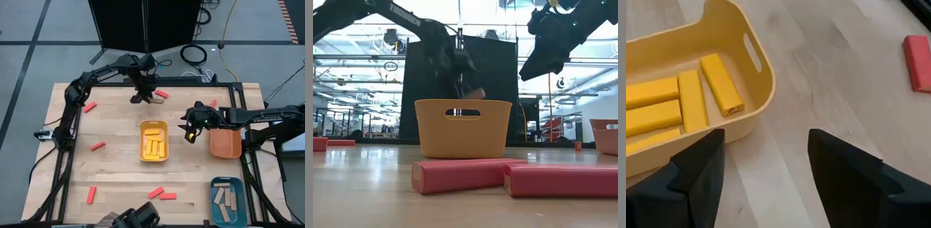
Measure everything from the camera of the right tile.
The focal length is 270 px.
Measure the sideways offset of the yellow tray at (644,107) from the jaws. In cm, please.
11.4 centimetres to the left

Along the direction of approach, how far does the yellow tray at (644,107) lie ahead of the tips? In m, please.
~0.156 metres

